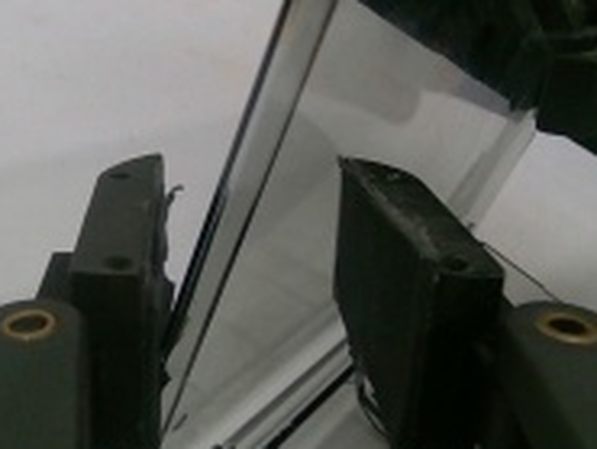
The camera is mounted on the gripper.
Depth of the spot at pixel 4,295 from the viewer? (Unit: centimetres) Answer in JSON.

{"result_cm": 19.8}

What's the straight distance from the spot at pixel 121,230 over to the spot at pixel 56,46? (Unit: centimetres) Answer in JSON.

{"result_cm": 27.4}

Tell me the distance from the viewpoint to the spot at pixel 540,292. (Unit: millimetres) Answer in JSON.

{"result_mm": 353}

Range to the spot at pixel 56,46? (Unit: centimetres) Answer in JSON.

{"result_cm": 32.6}

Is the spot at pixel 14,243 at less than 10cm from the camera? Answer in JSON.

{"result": false}

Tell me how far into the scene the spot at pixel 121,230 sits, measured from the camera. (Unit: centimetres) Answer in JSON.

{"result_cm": 8.5}

